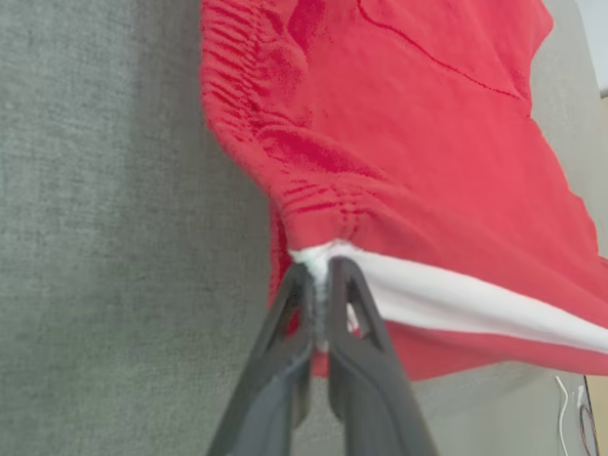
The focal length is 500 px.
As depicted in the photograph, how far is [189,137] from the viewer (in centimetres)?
16.7

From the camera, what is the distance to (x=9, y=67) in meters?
0.130

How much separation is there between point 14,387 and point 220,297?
0.067m

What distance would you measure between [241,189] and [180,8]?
63mm

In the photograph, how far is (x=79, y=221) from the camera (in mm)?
137

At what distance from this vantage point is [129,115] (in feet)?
0.499

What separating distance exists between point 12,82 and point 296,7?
0.104 meters

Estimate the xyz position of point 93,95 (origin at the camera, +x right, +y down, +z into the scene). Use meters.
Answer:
(-0.060, -0.037, 0.145)

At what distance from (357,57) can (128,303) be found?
13.8 centimetres

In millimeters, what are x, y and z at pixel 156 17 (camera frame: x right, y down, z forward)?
(-47, -67, 164)

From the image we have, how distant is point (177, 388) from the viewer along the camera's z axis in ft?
0.501

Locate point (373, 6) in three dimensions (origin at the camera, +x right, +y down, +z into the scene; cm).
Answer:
(3.1, -9.8, 22.5)

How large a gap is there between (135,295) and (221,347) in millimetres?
36

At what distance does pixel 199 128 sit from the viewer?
170 mm

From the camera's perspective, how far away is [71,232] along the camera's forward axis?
0.445 ft

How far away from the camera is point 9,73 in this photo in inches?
5.10

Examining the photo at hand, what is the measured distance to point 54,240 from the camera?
0.132m
